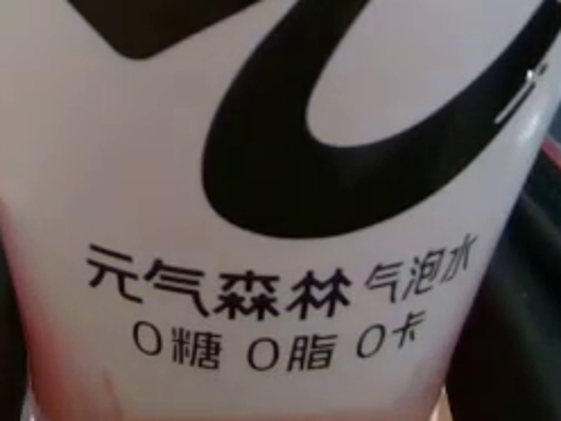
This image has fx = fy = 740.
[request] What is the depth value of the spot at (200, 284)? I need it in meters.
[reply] 0.070 m
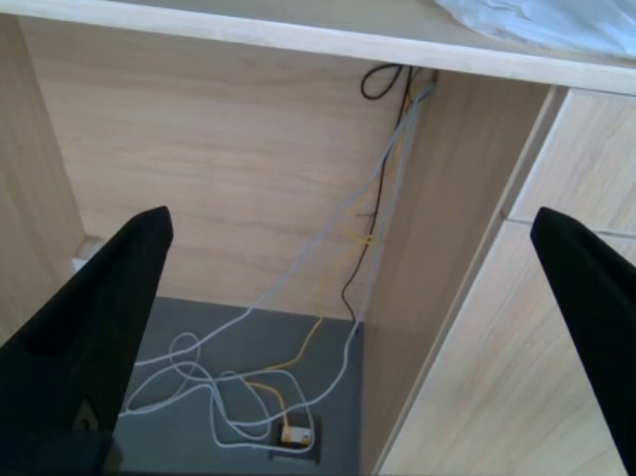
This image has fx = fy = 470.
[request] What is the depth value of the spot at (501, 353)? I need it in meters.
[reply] 0.581 m
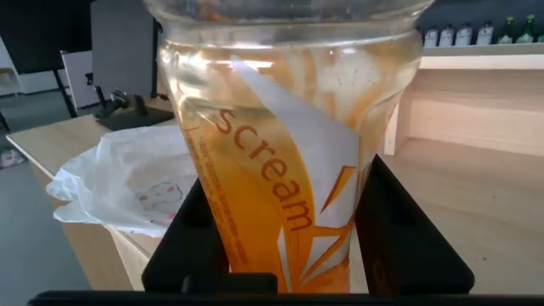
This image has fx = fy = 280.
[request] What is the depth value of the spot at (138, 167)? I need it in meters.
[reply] 0.534 m
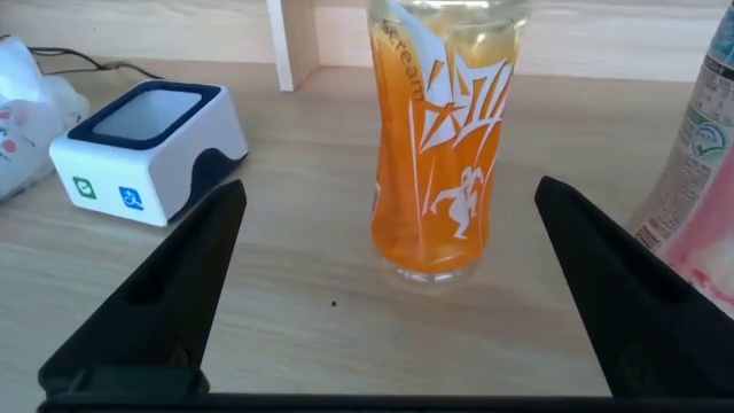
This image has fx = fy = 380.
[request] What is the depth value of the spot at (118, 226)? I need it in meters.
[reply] 0.280 m
